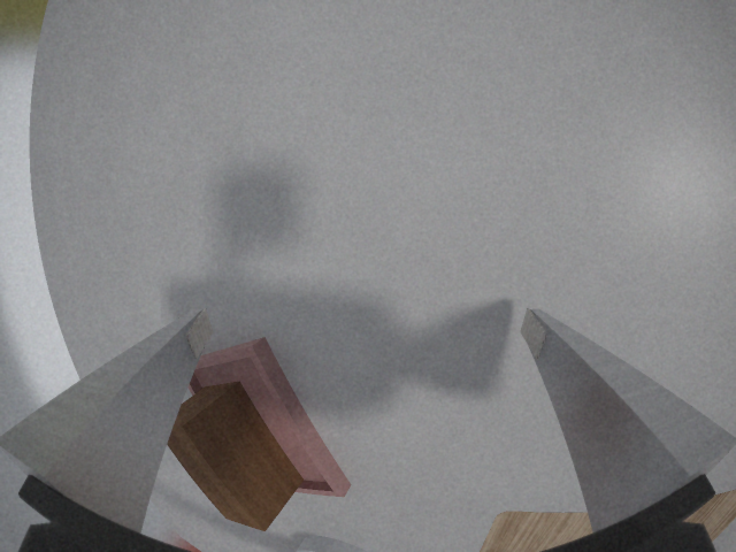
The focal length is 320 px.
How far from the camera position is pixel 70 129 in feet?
0.645

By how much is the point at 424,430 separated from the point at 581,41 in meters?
0.169

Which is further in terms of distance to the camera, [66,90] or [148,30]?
[66,90]

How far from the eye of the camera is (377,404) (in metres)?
0.139

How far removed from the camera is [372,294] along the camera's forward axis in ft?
0.410

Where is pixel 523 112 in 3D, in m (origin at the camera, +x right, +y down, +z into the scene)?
(0.051, -0.053, 0.087)

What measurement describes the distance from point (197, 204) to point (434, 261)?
121 mm

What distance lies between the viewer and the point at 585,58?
7.2 centimetres

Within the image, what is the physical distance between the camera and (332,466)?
159mm

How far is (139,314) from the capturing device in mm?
202

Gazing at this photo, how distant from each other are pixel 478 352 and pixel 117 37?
1.051ft

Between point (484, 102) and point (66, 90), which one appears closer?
point (484, 102)

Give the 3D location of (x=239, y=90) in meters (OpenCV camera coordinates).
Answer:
(-0.058, -0.084, 0.121)

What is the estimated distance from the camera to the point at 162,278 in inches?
6.93

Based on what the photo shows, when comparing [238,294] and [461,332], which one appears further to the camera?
[238,294]

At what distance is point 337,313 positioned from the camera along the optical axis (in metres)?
0.133

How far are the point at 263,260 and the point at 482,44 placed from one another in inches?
4.91

